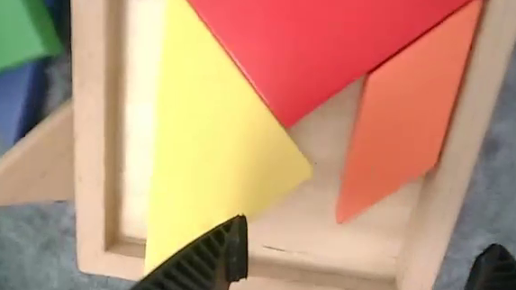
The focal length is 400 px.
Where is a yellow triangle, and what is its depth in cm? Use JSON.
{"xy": [206, 148], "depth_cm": 12.9}
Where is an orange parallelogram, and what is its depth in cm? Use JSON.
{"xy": [404, 111], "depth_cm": 11.8}
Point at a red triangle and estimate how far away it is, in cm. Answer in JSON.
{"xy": [314, 21], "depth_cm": 11.2}
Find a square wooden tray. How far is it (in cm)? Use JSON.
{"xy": [91, 86], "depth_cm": 12.0}
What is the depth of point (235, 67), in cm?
11.9
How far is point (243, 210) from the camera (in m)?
0.136
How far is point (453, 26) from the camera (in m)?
0.109
